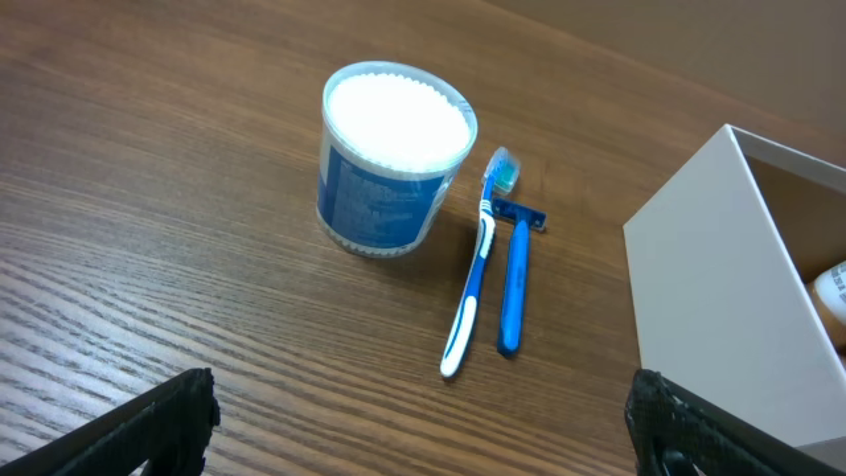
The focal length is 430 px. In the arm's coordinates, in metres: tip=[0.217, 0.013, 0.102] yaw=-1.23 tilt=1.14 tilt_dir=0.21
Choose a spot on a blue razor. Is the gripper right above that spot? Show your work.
Blue razor: pixel (530, 218)
Going straight down, the gripper lands: below the picture
Gap right in the picture ≈ 0.110 m
Gap up in the picture ≈ 0.169 m
Picture right, in the arm's axes = (cos(yaw), sin(yaw)) = (cos(-1.23), sin(-1.23)) = (0.334, -0.942)
Picture up, in the arm's axes = (-sin(yaw), cos(yaw)) = (0.942, 0.334)
Move = gap right * picture right + gap up * picture up = 0.110 * (0.334, -0.942) + 0.169 * (0.942, 0.334) = (0.196, -0.047) m
New position = tip + move = (0.217, 0.013) + (0.196, -0.047) = (0.413, -0.034) m
Distance to move = sqrt(0.196^2 + (-0.047)^2) = 0.202 m
Lined up (within 0.02 m)? 0.202 >= 0.02, so no
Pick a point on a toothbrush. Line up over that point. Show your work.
Toothbrush: pixel (500, 176)
Going straight down, the gripper lands: below the picture
Gap right in the picture ≈ 0.089 m
Gap up in the picture ≈ 0.204 m
Picture right, in the arm's axes = (cos(yaw), sin(yaw)) = (cos(-1.23), sin(-1.23)) = (0.334, -0.942)
Picture up, in the arm's axes = (-sin(yaw), cos(yaw)) = (0.942, 0.334)
Move = gap right * picture right + gap up * picture up = 0.089 * (0.334, -0.942) + 0.204 * (0.942, 0.334) = (0.222, -0.016) m
New position = tip + move = (0.217, 0.013) + (0.222, -0.016) = (0.439, -0.003) m
Distance to move = sqrt(0.222^2 + (-0.016)^2) = 0.223 m
Lined up before the move (within 0.02 m)? 0.223 >= 0.02, so no
